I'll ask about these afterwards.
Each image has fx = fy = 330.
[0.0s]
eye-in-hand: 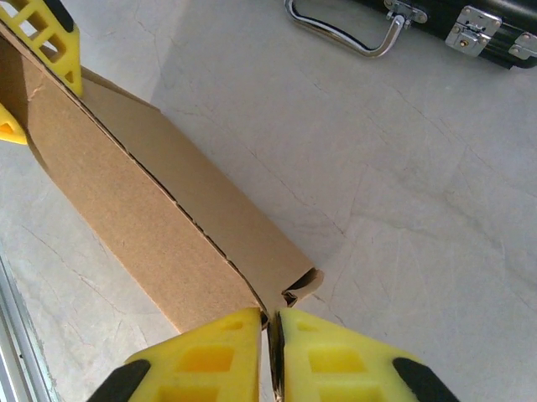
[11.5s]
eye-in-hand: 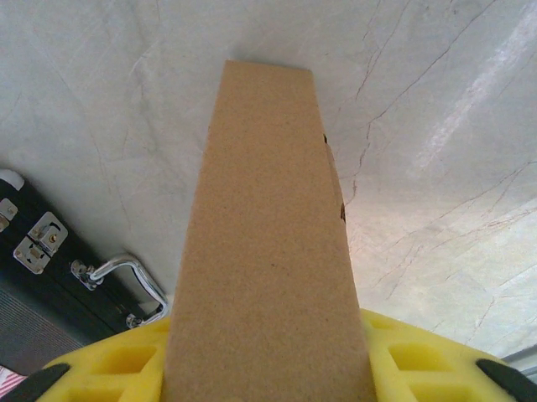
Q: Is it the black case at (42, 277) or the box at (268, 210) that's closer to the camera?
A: box
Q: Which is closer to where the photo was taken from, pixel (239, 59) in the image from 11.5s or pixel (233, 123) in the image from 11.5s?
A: pixel (233, 123) in the image from 11.5s
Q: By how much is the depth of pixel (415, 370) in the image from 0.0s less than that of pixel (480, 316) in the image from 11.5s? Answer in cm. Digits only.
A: 22.4
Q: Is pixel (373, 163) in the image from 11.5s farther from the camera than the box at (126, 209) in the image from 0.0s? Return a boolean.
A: true
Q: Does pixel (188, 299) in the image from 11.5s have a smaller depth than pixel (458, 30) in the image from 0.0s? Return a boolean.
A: true
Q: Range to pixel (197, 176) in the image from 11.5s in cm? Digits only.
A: 21.3
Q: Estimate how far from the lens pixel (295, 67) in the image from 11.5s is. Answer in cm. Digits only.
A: 15.3
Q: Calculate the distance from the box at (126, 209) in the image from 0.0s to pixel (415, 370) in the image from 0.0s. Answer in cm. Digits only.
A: 12.3
